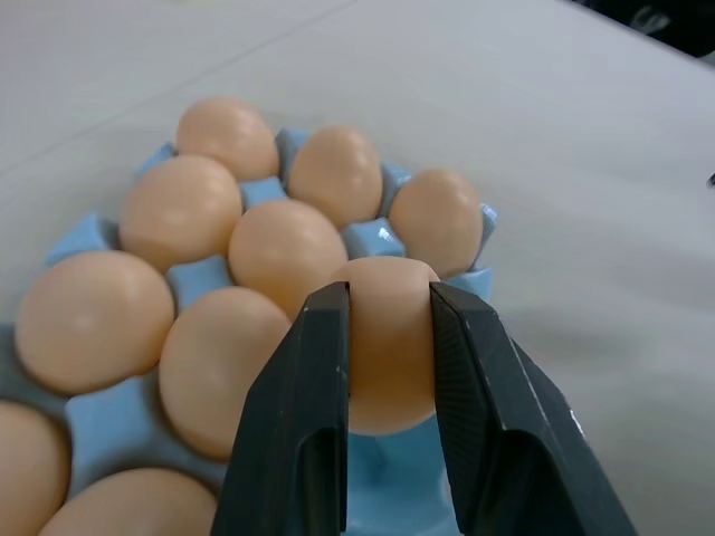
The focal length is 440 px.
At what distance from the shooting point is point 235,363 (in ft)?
0.37

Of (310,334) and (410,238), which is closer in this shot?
(310,334)

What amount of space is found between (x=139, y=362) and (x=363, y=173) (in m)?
0.11

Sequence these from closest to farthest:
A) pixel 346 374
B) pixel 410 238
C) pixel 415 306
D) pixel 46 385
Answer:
pixel 346 374
pixel 415 306
pixel 46 385
pixel 410 238

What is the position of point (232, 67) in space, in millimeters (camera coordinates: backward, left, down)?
(-295, 84, -135)

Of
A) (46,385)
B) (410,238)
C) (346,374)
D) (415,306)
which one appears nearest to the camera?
(346,374)

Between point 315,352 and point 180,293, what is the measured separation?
0.09 meters

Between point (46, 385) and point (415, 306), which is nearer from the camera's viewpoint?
point (415, 306)

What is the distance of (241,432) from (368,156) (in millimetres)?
141

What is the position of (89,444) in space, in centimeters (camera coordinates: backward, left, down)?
(-11.0, 6.7, 4.5)

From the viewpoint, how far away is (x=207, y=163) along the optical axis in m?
0.16

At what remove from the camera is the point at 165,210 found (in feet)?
0.49

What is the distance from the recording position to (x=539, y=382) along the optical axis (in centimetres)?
6.5

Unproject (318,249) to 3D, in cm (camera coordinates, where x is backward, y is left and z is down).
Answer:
(-15.1, 1.3, -0.6)

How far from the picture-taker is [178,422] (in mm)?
114

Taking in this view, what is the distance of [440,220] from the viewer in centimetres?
17.5

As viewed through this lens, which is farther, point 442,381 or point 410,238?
point 410,238

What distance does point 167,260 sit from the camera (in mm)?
147

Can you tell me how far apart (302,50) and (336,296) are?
29.4cm

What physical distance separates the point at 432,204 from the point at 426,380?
100 mm

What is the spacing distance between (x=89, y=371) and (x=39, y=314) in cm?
2.2

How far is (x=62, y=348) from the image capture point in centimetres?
12.1

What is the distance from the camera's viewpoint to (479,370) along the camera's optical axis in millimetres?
65
